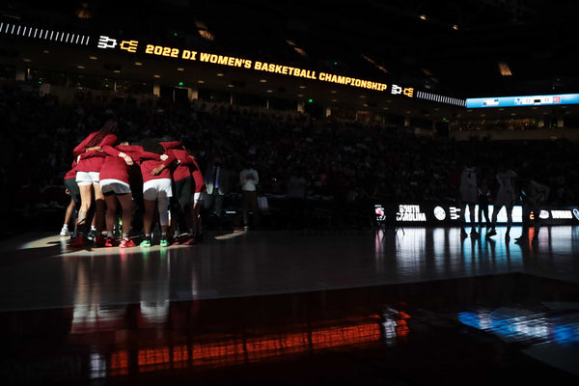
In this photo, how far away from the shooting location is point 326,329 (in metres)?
3.04

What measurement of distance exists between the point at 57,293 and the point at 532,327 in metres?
3.74

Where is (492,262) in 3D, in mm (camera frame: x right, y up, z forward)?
(2815, -969, 6523)

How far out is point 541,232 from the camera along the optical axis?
1462 cm

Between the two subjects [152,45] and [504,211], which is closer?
[504,211]

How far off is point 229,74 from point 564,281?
29.2 metres

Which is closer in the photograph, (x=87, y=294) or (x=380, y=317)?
(x=380, y=317)

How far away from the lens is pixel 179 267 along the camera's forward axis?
18.5 feet

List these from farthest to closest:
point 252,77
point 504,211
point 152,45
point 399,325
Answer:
point 252,77 → point 152,45 → point 504,211 → point 399,325

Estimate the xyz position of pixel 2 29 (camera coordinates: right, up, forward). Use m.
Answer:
(-13.28, 7.57, 21.78)

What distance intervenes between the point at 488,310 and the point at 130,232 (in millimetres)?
9260

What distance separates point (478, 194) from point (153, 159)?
807 cm

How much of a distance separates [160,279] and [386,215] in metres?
11.3

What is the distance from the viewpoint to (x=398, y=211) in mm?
15914

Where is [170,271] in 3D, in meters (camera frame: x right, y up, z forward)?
(-1.35, -0.89, 5.34)

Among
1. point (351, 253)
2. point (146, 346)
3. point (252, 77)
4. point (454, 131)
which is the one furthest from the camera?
point (454, 131)

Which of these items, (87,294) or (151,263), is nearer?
(87,294)

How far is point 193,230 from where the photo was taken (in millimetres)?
8516

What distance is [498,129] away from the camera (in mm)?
45219

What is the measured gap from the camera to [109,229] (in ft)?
25.4

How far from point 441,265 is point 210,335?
162 inches

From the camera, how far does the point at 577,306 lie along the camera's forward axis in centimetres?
386

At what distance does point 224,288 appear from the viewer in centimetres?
447
